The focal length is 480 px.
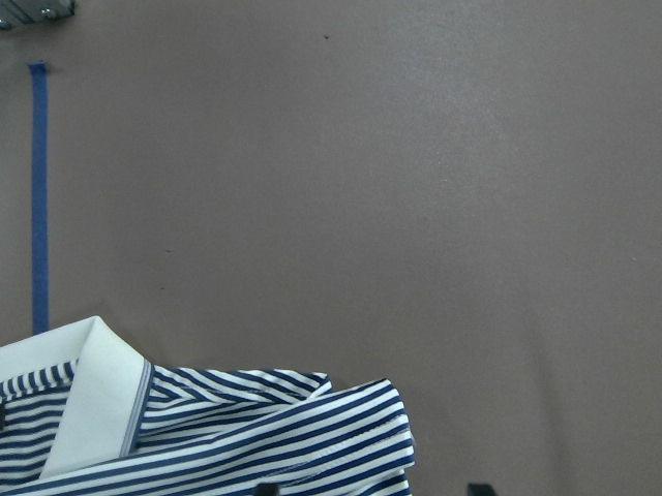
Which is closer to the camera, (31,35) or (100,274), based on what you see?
(100,274)

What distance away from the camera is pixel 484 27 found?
0.917 ft

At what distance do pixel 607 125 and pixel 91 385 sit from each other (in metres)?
0.31

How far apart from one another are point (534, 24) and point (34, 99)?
1.008 feet

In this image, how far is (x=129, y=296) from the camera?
0.874 ft

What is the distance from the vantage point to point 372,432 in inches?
8.91

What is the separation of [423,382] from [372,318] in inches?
1.61

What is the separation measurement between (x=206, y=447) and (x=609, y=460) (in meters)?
0.19

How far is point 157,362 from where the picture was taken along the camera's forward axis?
0.26 meters

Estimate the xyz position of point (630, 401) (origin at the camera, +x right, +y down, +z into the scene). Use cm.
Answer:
(14.4, 7.5, 23.0)

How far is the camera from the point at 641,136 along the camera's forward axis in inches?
10.08

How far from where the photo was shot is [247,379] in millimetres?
244

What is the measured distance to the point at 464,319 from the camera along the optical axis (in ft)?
0.81

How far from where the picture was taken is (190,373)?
0.826 feet

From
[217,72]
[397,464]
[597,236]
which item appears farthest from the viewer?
[217,72]

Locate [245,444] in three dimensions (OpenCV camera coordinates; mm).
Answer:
(-42, 96, 232)

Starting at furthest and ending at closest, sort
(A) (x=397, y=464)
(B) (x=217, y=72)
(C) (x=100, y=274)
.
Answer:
(B) (x=217, y=72), (C) (x=100, y=274), (A) (x=397, y=464)

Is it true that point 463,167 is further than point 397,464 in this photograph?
Yes

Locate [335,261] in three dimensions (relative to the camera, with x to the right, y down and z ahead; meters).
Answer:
(0.002, 0.008, 0.260)

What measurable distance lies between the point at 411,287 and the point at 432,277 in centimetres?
1.3

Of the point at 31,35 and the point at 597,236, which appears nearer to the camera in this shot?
the point at 597,236

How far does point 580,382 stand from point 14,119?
14.08 inches

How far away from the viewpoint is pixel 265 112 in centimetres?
28.3
